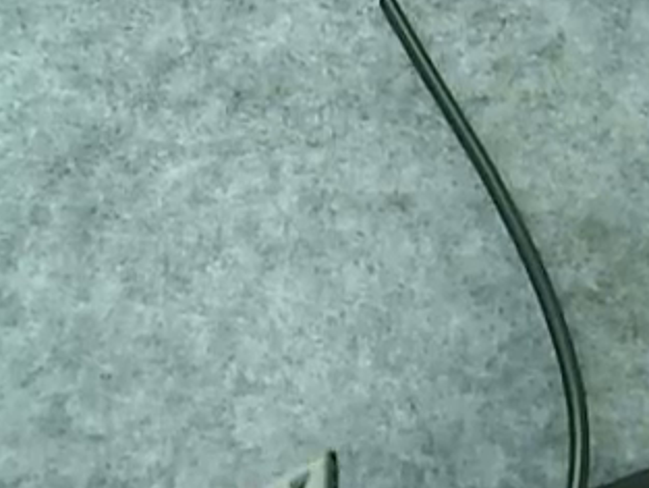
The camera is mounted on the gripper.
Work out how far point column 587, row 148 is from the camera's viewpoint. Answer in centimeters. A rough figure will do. Roughly 19cm.
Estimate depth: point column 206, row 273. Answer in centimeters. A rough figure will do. Roughly 18cm.
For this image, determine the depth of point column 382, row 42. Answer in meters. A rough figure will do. Roughly 0.20m.
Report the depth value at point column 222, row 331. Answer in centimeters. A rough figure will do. Roughly 17cm.
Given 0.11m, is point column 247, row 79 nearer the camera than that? No.
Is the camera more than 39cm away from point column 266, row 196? No.
